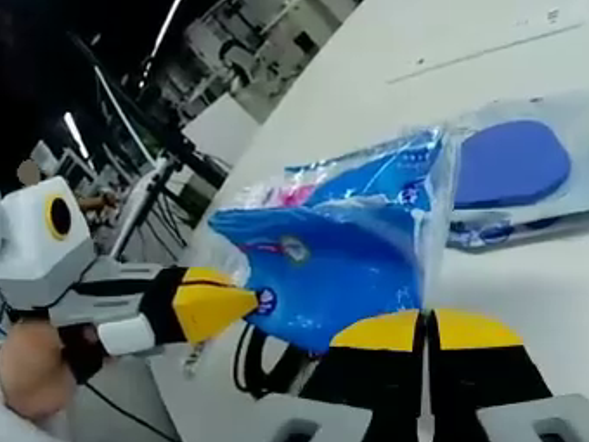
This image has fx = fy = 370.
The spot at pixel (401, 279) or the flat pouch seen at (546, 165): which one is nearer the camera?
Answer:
the spot at pixel (401, 279)
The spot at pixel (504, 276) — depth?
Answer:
0.201 metres
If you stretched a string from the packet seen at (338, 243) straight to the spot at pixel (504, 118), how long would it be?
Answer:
0.186 metres
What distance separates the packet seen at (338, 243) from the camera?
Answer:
0.166 metres
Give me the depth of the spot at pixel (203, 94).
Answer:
5.484 metres
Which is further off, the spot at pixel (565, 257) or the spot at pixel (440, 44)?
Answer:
the spot at pixel (440, 44)
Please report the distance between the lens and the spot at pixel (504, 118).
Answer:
0.244 metres
